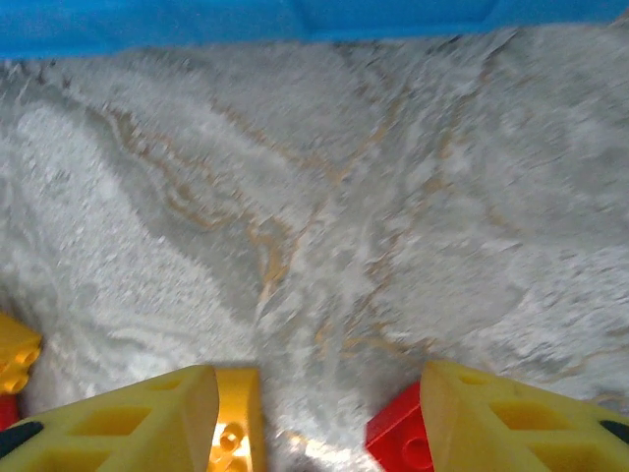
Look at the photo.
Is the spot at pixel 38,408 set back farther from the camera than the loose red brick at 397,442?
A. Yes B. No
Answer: A. Yes
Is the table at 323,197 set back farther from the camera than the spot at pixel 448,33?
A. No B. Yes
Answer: B. Yes
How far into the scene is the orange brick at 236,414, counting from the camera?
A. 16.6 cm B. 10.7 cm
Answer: A. 16.6 cm
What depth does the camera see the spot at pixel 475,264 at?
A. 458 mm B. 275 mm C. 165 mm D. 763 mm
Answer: C. 165 mm
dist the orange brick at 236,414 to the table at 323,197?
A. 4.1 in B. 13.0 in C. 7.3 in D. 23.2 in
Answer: A. 4.1 in
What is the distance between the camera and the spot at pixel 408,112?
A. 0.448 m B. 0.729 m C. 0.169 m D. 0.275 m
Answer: C. 0.169 m
